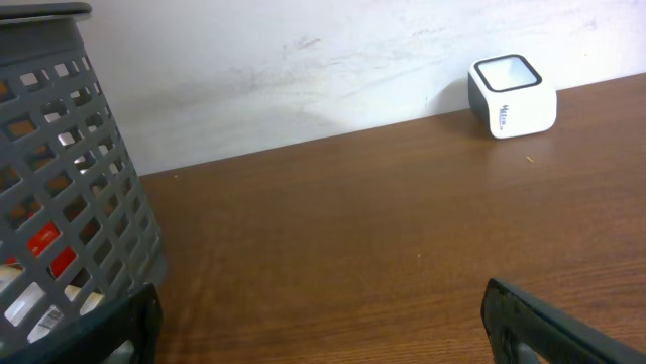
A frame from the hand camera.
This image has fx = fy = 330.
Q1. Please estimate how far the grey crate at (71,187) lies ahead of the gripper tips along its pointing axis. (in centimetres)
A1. Approx. 15.6 cm.

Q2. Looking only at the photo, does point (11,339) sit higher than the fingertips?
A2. No.

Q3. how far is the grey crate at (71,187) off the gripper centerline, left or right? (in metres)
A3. Left by 0.199 m.

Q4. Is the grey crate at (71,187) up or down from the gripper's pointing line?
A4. Down.

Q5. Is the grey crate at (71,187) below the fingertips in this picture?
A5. No.

